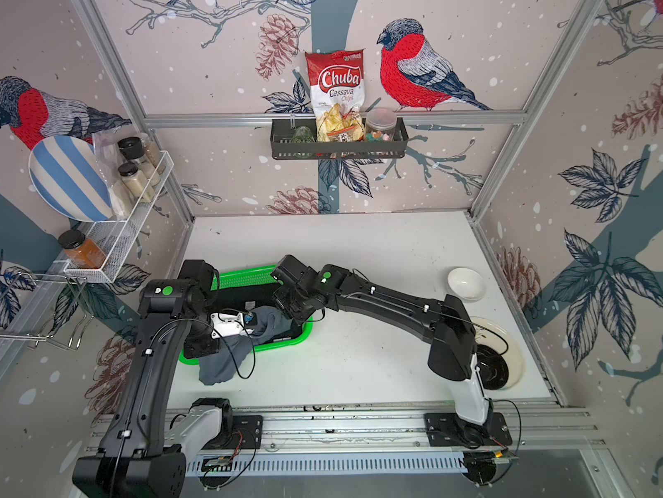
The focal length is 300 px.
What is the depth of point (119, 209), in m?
0.71
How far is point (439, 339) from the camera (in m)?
0.46
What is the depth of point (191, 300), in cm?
48.5
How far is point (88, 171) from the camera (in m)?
0.72
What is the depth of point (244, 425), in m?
0.75
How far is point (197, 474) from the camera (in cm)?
69.7
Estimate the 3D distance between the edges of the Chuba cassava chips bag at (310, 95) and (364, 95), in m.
0.17
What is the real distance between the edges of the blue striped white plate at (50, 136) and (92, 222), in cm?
20.0
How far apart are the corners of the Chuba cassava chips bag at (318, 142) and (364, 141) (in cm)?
14.3
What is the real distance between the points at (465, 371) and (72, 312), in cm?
84.5
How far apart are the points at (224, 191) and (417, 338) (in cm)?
93.6
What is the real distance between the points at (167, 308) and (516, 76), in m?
1.07
